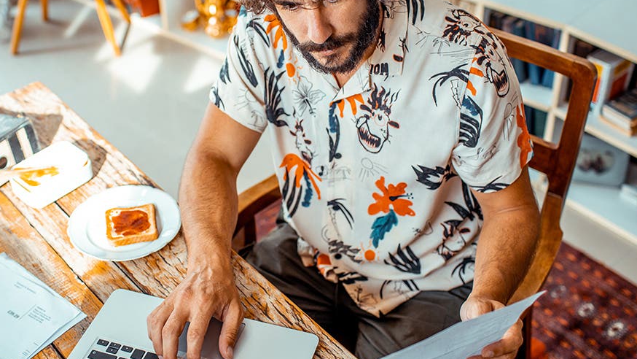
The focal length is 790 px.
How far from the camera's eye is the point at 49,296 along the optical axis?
4.45 feet

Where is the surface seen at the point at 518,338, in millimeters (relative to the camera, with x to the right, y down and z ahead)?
(309, 245, 1227)

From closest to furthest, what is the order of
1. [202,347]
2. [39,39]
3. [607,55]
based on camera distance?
[202,347] → [607,55] → [39,39]

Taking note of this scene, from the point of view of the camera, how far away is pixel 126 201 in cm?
153

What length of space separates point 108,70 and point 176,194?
1087 millimetres

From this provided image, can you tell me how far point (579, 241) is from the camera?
104 inches

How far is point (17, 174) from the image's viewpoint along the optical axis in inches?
61.2

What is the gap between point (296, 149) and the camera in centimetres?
163

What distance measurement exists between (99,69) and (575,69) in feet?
8.45

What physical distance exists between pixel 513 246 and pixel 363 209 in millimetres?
311

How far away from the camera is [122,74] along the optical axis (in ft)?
11.7

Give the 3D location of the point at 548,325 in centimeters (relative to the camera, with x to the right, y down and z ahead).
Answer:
(68, 43, 234)

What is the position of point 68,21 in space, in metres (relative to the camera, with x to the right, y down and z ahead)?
(-1.30, -0.82, 4.03)

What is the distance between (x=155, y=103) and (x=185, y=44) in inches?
21.9

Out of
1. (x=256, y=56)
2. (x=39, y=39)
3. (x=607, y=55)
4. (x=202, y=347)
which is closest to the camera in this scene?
(x=202, y=347)

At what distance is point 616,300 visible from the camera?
2.42m

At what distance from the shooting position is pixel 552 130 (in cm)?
266

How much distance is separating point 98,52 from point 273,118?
2.41 m

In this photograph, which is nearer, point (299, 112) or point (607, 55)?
point (299, 112)

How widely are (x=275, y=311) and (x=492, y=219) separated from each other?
1.49ft

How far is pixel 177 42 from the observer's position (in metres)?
3.83

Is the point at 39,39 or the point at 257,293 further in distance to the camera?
the point at 39,39
